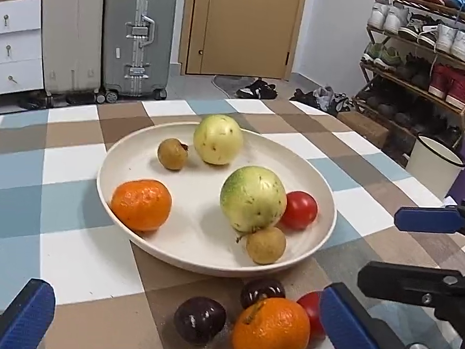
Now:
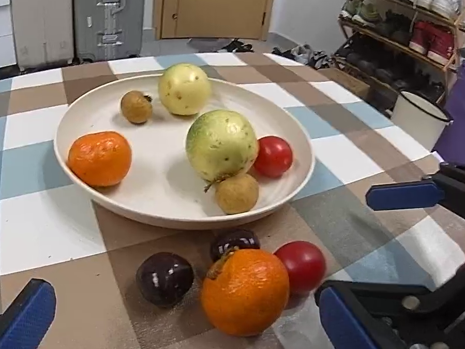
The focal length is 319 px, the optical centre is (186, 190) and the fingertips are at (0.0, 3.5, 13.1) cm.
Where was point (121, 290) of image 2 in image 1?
[158, 328]
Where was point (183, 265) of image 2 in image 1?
[218, 310]
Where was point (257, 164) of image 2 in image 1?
[285, 217]
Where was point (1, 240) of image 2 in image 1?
[42, 272]
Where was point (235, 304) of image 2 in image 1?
[263, 345]
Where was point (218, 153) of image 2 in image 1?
[251, 208]
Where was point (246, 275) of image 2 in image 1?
[274, 321]
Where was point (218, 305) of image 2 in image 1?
[247, 346]
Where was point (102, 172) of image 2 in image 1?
[144, 219]
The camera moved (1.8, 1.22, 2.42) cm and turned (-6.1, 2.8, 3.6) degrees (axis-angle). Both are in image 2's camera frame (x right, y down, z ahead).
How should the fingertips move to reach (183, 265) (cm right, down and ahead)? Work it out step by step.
In image 1: (218, 310)
Lens distortion: too large to triangulate
Depth: about 19.7 cm
Right of the camera = (x - centre x) * depth / focal length = (183 - 186) * 19.7 / 319 = -0.2 cm
Down from the camera = (y - centre y) * depth / focal length = (265 - 190) * 19.7 / 319 = 4.6 cm
Offset = (right, down, depth) - fingertips = (-0.2, 4.6, 19.7) - (0.0, 3.5, 13.1) = (-0.2, 1.1, 6.6) cm
If I closed now, would that point be between the fingertips? no
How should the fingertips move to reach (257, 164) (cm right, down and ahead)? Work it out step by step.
In image 1: (285, 217)
Lens distortion: too large to triangulate
Depth: about 29.3 cm
Right of the camera: about 6.7 cm
Down from the camera: about -2.5 cm
Offset = (right, down, depth) - fingertips = (6.7, -2.5, 29.3) - (0.0, 3.5, 13.1) = (6.7, -6.0, 16.2) cm
If I closed now, would that point be between the fingertips? no
